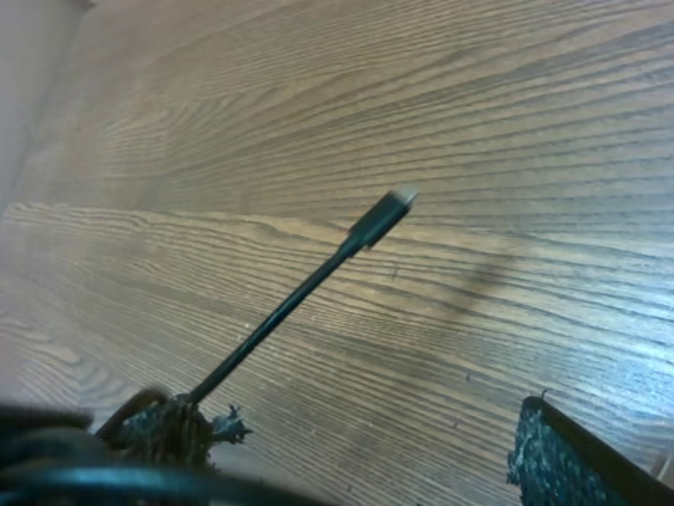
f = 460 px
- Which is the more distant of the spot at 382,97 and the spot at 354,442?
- the spot at 382,97
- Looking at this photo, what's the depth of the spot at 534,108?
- 243 mm
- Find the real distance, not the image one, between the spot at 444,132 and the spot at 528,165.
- 61 mm
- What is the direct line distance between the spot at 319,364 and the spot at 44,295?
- 481 mm
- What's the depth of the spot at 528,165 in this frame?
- 236 mm
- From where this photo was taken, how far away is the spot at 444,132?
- 277 mm
